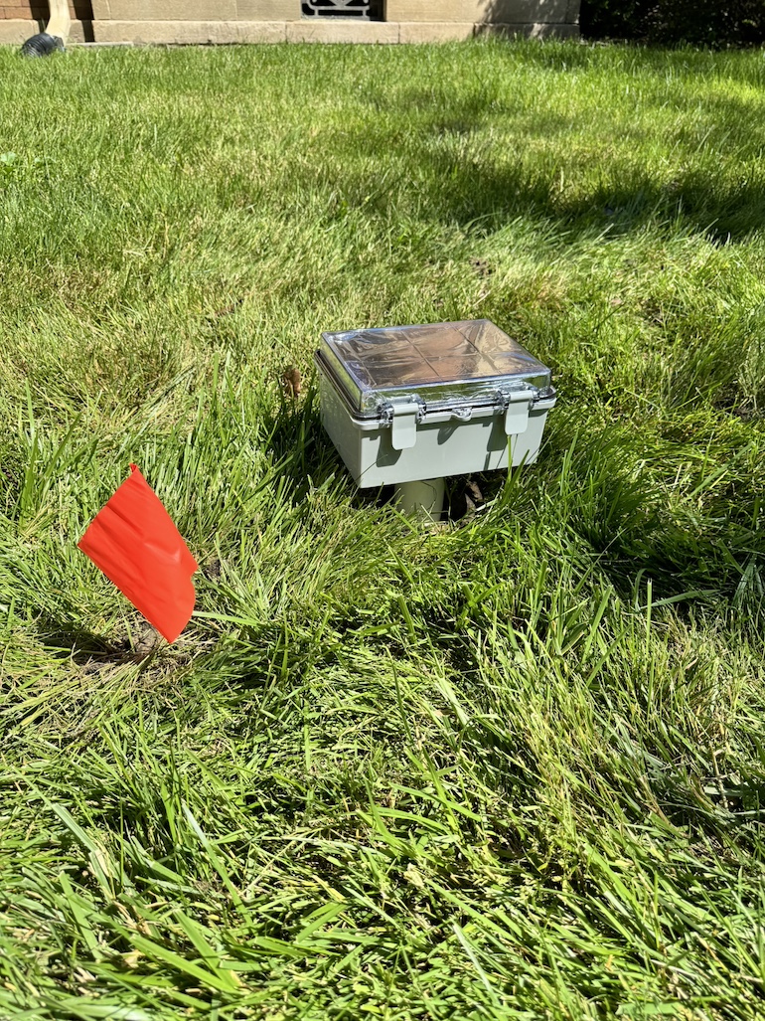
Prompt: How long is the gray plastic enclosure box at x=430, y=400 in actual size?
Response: I'd say 25.1 cm.

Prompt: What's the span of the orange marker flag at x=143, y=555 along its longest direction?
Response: I'd guess 14.4 cm.

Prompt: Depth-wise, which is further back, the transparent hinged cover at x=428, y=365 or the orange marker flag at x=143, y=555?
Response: Probably the transparent hinged cover.

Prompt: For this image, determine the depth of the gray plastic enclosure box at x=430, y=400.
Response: Roughly 117.7 cm from the viewpoint.

